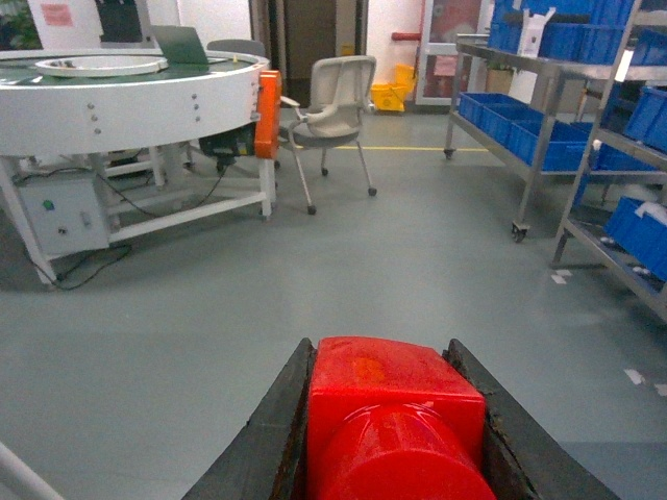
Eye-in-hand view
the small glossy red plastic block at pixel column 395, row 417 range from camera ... 0.07 meters.
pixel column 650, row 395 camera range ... 1.41 meters.
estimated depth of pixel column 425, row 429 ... 0.07 meters.
